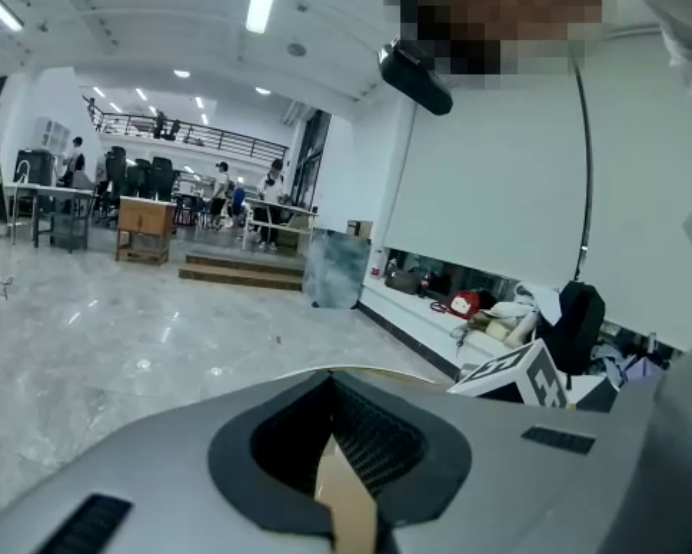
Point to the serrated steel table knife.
This image doesn't seem to have a serrated steel table knife in it.

Which lies at the greater depth: the surface at x=506, y=335 or the surface at x=240, y=292?
the surface at x=240, y=292

